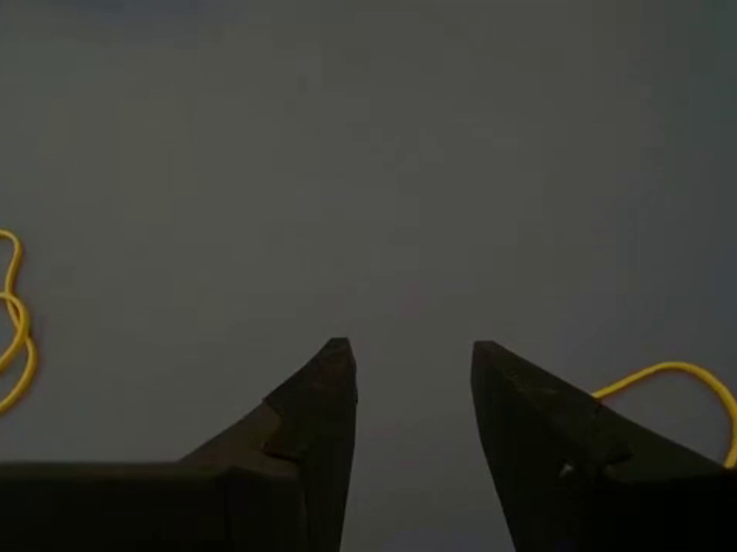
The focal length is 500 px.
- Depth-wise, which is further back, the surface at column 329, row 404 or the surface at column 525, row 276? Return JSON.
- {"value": "surface at column 525, row 276"}
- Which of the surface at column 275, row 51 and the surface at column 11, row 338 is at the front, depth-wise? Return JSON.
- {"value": "surface at column 11, row 338"}
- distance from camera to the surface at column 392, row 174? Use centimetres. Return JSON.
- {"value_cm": 23.5}
